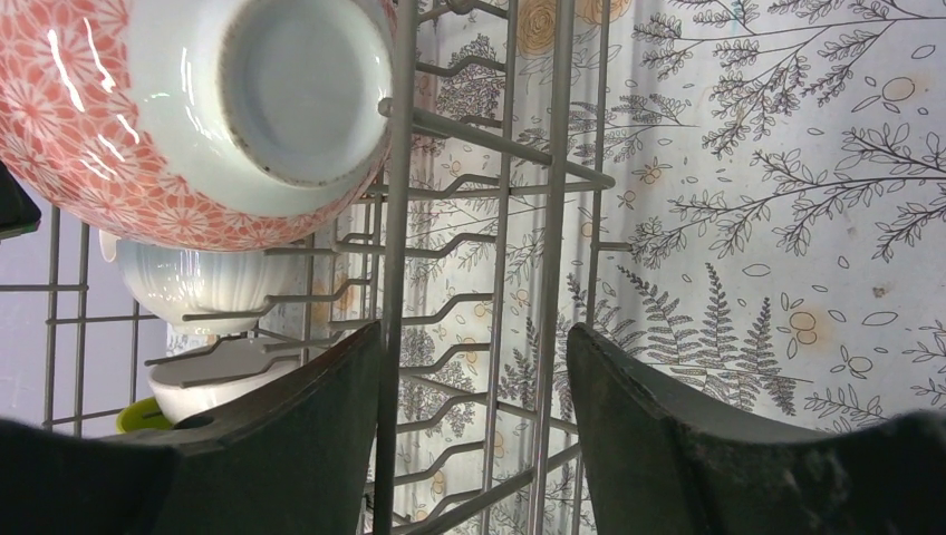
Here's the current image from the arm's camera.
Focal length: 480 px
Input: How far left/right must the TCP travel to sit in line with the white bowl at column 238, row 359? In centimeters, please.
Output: Left 18.5 centimeters.
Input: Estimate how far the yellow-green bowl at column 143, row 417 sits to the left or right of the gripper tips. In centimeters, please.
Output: Left 24.0 centimeters.
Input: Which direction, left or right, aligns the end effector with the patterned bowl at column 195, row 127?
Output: Left.
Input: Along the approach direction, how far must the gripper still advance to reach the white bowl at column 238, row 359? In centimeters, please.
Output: About 10.5 centimeters.
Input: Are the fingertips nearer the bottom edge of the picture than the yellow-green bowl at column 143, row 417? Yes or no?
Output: No.
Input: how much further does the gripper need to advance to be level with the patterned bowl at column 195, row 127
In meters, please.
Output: About 0.009 meters.
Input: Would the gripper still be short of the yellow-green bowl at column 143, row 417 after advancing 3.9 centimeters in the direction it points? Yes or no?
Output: Yes.
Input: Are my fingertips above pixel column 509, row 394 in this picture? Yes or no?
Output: Yes.
